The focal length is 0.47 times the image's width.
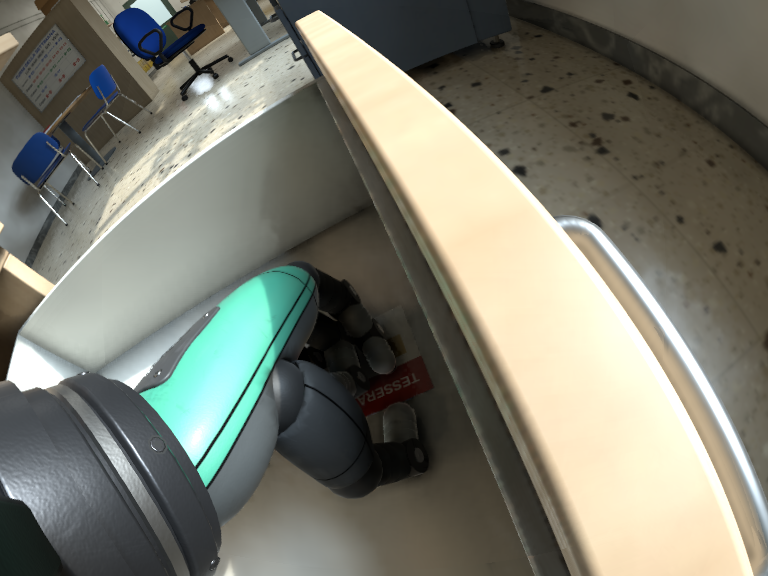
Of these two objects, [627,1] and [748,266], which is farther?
[627,1]

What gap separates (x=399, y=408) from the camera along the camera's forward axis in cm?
16.0

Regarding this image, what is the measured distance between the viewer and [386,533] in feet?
0.477

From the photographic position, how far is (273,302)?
0.357 feet

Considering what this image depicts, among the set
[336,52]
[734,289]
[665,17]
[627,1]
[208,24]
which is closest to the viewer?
[336,52]

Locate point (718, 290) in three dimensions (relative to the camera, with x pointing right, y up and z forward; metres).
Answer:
(0.582, -0.004, 0.433)

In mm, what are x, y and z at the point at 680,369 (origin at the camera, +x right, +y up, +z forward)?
(72, -20, 64)

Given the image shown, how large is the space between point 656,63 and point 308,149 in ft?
3.484

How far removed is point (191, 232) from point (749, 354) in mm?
760

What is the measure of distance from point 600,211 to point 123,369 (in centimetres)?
78.2

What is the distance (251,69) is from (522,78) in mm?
1924

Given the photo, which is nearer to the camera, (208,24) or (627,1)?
(627,1)

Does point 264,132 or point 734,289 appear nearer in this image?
point 264,132

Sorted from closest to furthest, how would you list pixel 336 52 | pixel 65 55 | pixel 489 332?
pixel 489 332 < pixel 336 52 < pixel 65 55

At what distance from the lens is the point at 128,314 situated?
0.856ft

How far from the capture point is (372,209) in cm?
25.8

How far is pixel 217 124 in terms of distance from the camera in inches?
63.68

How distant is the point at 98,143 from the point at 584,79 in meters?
5.456

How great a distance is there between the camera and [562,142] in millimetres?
719

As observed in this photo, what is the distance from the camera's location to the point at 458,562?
127 millimetres

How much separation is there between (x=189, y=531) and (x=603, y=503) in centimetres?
6.7

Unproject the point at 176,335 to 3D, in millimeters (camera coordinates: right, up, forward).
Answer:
(-180, -41, 274)

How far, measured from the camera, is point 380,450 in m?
0.127
